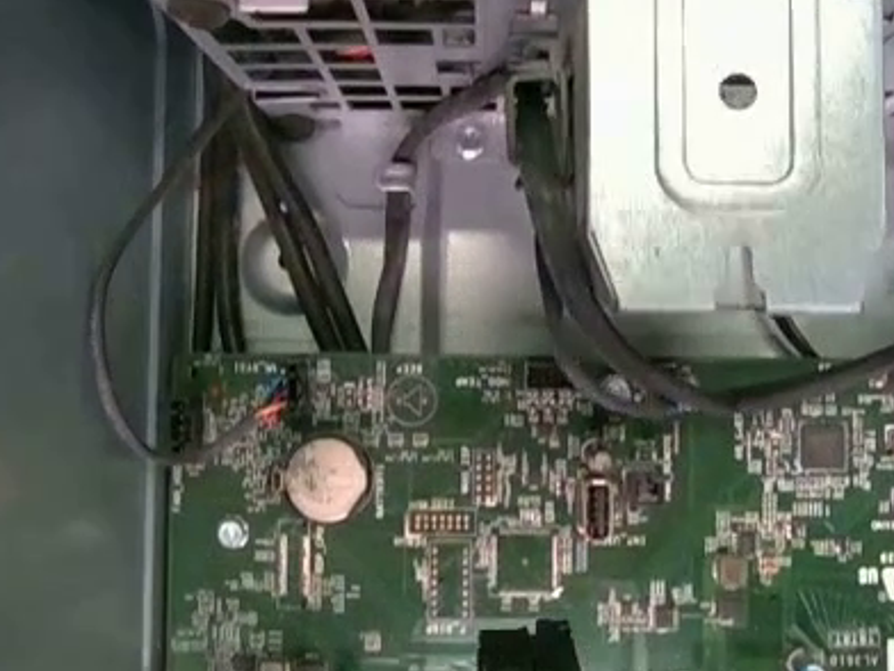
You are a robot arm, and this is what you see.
[request] If the image were flipped only top to bottom, which side of the coin battery at pixel column 327, row 471 would the metal drive cage be on, right or left?
A: left
B: right
[reply] B
[request] If you numbered the metal drive cage and the coin battery at pixel column 327, row 471 from right to left, which would get number 1: the metal drive cage or the coin battery at pixel column 327, row 471?
A: the metal drive cage
B: the coin battery
[reply] A
[request] Would the coin battery at pixel column 327, row 471 need a longer hook than the metal drive cage to pull it in to the camera?
A: yes
B: no
[reply] A
[request] Someone says the coin battery at pixel column 327, row 471 is farther from the camera than the metal drive cage. Are they right?
A: yes
B: no
[reply] A
